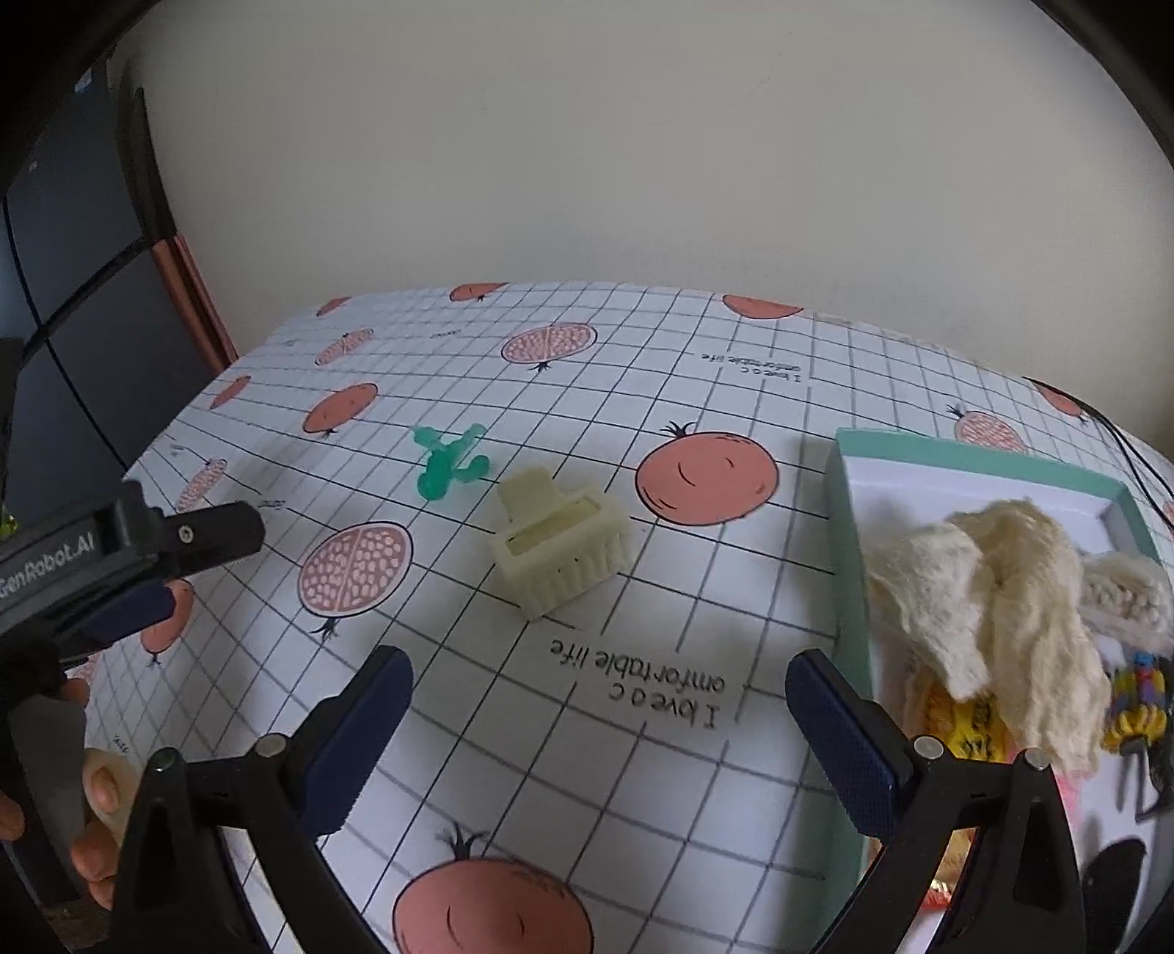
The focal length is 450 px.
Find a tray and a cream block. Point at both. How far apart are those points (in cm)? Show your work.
Tray: pixel (852, 544), depth ≈ 14.7 cm
Cream block: pixel (562, 544), depth ≈ 16.1 cm
Offset across the image ≈ 10.6 cm
Depth offset = 16.1 − 14.7 = 1.4 cm
Straight-line distance = √(offset across the image² + depth offset²) = √(10.6² + 1.4²) = 10.7 cm
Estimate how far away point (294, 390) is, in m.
0.363
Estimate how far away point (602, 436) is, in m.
0.242
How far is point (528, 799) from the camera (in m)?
0.130
